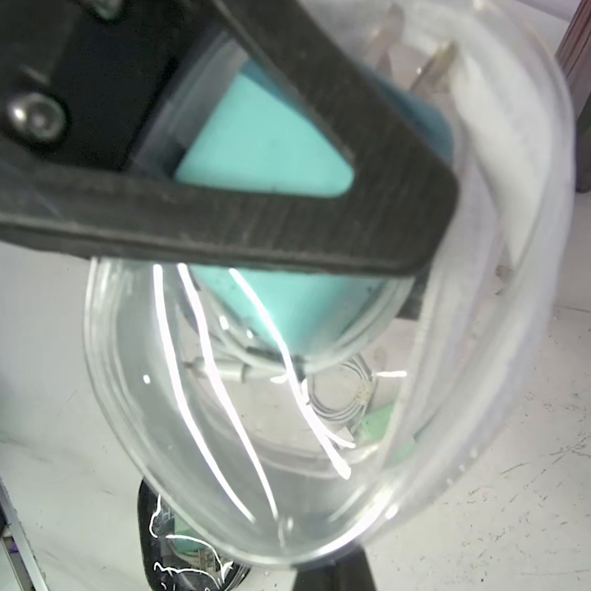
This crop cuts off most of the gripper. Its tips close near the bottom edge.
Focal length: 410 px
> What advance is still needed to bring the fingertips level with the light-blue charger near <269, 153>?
0.3 inches
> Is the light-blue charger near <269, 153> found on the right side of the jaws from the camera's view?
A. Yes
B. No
B. No
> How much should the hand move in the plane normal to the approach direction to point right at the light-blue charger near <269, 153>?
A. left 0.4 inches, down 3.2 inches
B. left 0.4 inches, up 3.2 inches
B. left 0.4 inches, up 3.2 inches
